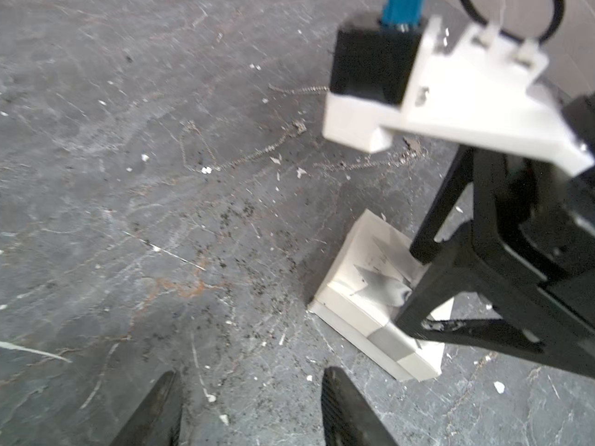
I want to know how far the spot at (171, 277) is from the camera. 19.6 centimetres.
Let me know the depth of the spot at (544, 112). 11.6 centimetres.
The spot at (523, 217) or the spot at (265, 153): which one is farther away from the camera? The spot at (265, 153).
I'm wondering how far the spot at (171, 277) is from the spot at (523, 217). 18.1 centimetres.
Range to the spot at (290, 370)? 19.4 centimetres.
Guess how far the spot at (459, 406) is from the lens. 22.0 centimetres.
Is the gap between the camera and the spot at (131, 123) smaller than 45 centimetres? Answer yes or no. Yes.
